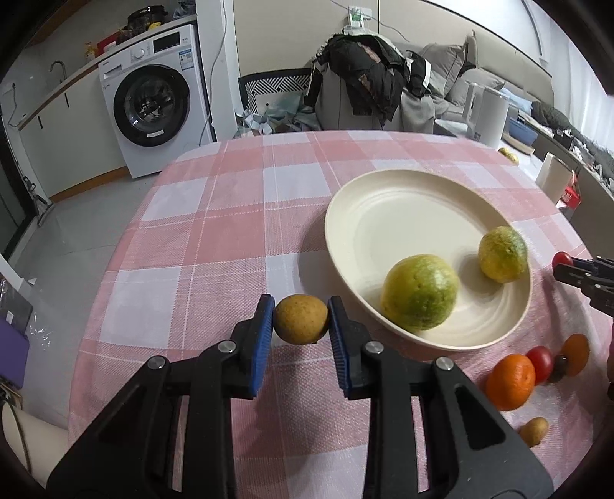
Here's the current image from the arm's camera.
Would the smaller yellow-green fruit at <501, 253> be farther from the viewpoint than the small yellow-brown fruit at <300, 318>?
Yes.

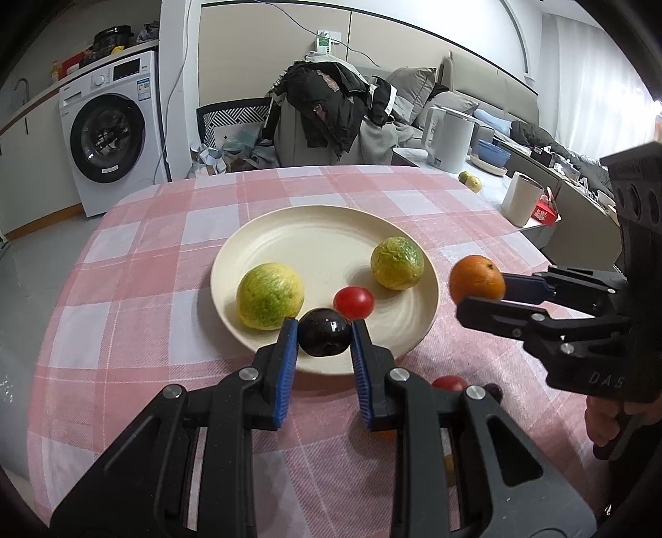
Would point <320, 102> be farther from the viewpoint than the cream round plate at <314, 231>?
Yes.

